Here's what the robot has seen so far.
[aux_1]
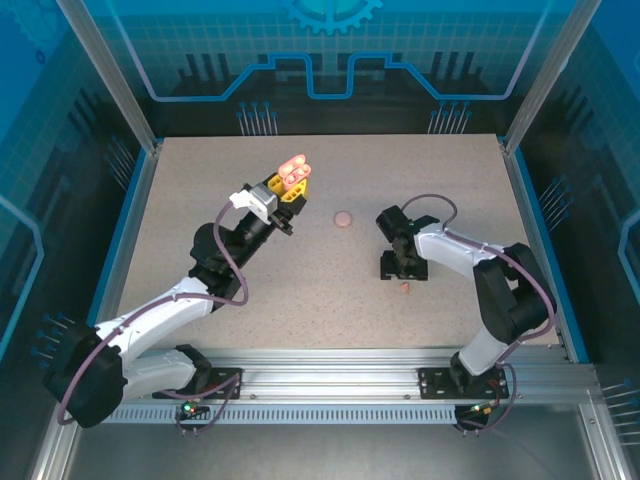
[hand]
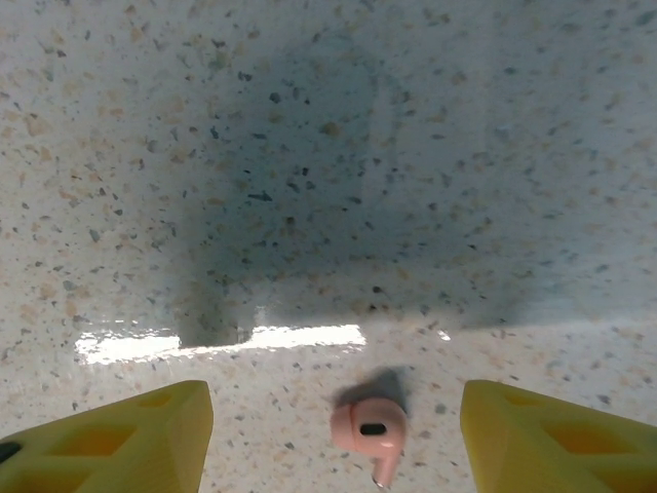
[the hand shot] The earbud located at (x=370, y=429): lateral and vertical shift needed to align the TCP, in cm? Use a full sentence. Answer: The horizontal and vertical correction to target the earbud located at (x=370, y=429) is 0.9 cm to the right and 1.6 cm down.
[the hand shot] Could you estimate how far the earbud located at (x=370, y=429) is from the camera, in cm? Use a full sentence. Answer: The earbud located at (x=370, y=429) is at a depth of 10.4 cm.
